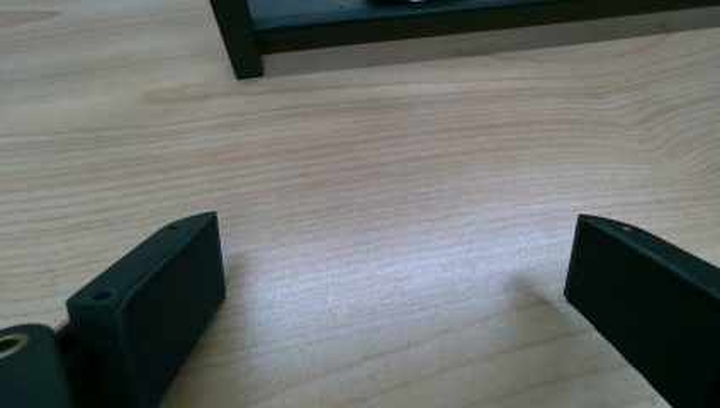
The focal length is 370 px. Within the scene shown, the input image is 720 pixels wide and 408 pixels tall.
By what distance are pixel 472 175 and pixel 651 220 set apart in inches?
2.21

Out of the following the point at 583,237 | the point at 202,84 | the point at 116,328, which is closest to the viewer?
the point at 116,328

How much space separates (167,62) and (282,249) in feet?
0.291

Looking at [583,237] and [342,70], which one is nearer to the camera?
[583,237]

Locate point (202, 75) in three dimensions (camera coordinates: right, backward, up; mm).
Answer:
(-57, -134, 47)

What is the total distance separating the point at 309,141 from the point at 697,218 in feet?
0.410

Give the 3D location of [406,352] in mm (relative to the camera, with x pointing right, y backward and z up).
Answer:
(12, -92, -37)

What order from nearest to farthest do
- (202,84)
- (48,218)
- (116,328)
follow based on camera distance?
(116,328), (48,218), (202,84)

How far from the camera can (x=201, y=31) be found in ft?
0.476

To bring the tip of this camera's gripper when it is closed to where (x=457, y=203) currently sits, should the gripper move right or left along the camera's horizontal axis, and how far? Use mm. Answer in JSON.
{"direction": "right", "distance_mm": 20}

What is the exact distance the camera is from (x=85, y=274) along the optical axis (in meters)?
0.098

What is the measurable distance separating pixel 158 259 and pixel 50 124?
0.094 metres

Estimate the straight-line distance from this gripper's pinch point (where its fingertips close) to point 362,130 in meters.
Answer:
0.036

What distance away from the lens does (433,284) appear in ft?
0.331

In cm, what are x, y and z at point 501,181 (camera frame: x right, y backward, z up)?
(4.5, -11.8, 0.7)

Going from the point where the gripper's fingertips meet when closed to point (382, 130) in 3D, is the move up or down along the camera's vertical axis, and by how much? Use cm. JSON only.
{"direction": "up", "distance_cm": 3.3}

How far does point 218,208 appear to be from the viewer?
109 millimetres

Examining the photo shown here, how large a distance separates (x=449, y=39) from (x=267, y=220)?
0.339 feet

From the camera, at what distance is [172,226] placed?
7.7 centimetres

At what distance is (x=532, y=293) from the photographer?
101mm

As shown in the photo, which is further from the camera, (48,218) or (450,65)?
(450,65)

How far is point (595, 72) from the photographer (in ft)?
0.472

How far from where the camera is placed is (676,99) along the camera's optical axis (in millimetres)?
139

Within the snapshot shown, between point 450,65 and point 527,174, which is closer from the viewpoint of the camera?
point 527,174

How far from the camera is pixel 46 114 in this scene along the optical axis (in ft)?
0.403

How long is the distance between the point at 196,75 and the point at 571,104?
13.8cm

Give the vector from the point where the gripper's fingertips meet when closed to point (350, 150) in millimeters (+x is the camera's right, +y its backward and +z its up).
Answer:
(-13, -7, 25)
